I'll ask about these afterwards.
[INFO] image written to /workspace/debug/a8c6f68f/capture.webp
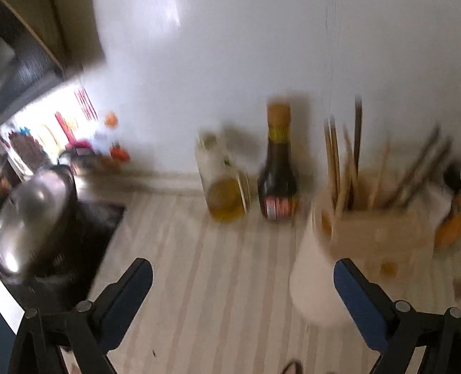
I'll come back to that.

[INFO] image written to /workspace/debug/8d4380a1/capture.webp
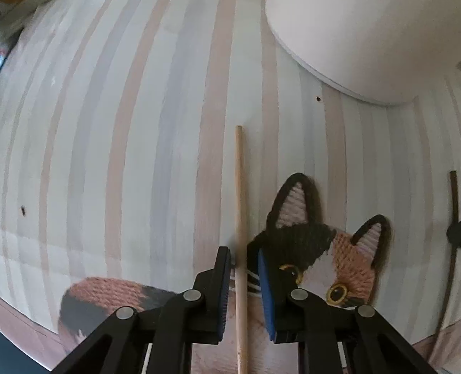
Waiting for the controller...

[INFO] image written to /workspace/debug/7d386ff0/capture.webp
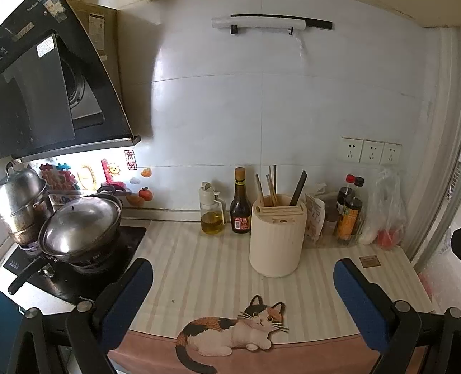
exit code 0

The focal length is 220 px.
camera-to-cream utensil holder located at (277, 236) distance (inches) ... 20
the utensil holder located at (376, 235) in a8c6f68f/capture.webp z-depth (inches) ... 7
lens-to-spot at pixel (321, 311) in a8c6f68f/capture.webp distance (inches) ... 9
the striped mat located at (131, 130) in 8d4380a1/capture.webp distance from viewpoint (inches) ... 5
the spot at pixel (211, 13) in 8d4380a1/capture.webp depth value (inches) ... 5
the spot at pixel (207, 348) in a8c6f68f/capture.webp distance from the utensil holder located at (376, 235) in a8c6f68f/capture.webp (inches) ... 12
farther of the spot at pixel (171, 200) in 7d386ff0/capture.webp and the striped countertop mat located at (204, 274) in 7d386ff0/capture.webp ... spot at pixel (171, 200) in 7d386ff0/capture.webp
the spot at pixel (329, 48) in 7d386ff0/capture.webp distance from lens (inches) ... 20
